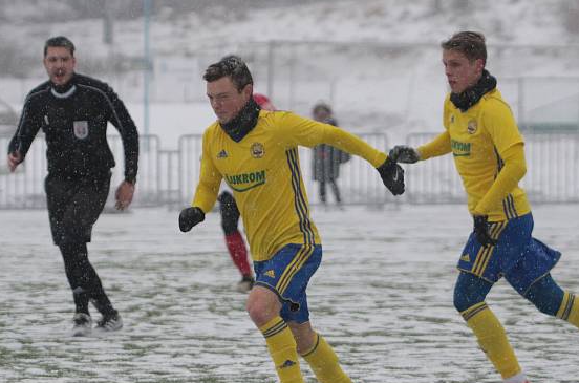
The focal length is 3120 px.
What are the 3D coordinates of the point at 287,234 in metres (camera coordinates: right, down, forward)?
(-0.01, 0.19, 13.47)

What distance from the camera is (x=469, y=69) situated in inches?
550

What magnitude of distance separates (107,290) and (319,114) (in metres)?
25.2

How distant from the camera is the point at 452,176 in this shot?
5921 centimetres

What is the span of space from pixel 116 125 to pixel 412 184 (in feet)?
121

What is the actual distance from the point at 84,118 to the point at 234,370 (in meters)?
3.69

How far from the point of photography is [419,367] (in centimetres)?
1693

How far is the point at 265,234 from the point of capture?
13.5 m

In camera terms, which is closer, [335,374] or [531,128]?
[335,374]

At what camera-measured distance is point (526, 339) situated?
1932 cm

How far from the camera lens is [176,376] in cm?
1632

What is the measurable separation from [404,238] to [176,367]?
19.9 metres

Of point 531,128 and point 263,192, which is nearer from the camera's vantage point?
point 263,192

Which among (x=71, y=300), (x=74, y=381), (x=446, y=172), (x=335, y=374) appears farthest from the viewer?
(x=446, y=172)

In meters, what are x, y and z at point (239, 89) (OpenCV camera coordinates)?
(-0.21, -0.43, 13.32)

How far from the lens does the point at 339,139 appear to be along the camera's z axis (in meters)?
13.4

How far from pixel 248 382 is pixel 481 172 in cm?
229

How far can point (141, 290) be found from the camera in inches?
1004

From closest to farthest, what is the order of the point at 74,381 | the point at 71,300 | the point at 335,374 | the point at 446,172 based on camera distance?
1. the point at 335,374
2. the point at 74,381
3. the point at 71,300
4. the point at 446,172

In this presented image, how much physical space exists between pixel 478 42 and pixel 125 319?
311 inches

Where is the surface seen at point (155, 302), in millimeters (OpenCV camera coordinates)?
(-1012, 841, 23622)

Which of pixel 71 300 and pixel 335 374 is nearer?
pixel 335 374

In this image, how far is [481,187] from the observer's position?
14178 mm
